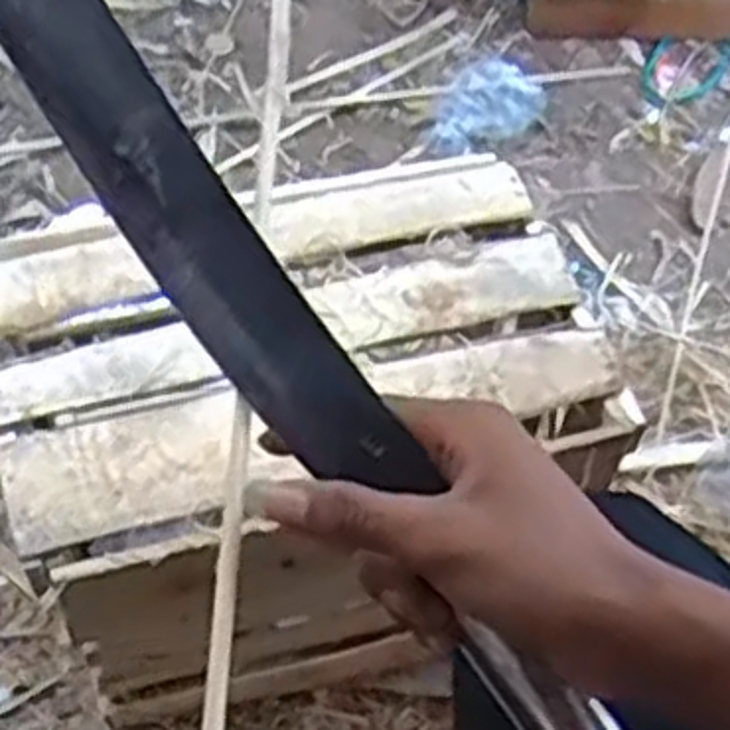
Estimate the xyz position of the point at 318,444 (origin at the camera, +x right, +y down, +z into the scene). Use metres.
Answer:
(-0.016, 0.028, 0.436)

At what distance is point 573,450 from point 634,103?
0.949 m

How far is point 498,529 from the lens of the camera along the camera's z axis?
1.307 ft

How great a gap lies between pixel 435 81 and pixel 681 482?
2.248 ft

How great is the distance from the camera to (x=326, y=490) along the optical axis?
0.408 metres

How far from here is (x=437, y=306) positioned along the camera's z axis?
1107mm

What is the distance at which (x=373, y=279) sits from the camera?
1112 mm

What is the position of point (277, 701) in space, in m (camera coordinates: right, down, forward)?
(-0.092, 0.353, 1.301)

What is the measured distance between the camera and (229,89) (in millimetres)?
1798

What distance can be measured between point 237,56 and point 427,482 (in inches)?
58.70

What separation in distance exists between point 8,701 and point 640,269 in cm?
96.7

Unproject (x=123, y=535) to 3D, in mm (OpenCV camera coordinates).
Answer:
(-188, 133, 969)

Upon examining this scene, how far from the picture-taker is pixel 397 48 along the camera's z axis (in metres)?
1.878

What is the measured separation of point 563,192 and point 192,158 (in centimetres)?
139.6

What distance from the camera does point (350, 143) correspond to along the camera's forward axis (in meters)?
1.764

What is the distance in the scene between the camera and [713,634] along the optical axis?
38.8 centimetres

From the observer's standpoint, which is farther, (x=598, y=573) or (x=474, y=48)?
(x=474, y=48)

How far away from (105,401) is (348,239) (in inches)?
10.79

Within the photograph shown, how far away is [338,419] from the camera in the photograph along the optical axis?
0.438m
